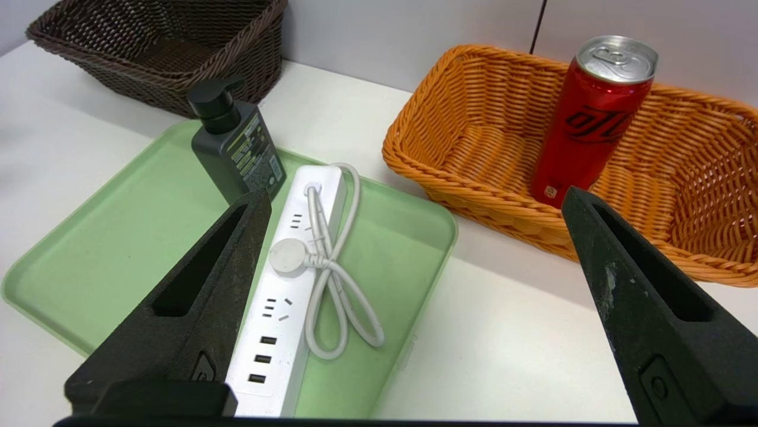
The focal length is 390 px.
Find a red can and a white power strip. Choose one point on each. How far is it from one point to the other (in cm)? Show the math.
Red can: at (612, 69), depth ~ 26.0 cm
White power strip: at (267, 366), depth ~ 28.3 cm
Difference across the image ~ 32.1 cm
Depth difference = 28.3 - 26.0 = 2.3 cm
Straight-line distance = sqrt(difference across the image**2 + depth difference**2) = sqrt(32.1**2 + 2.3**2) = 32.2 cm
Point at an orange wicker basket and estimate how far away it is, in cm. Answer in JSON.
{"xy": [677, 182], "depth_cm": 37.6}
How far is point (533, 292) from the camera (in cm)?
33.7
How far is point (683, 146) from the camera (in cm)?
36.4
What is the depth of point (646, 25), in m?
0.34
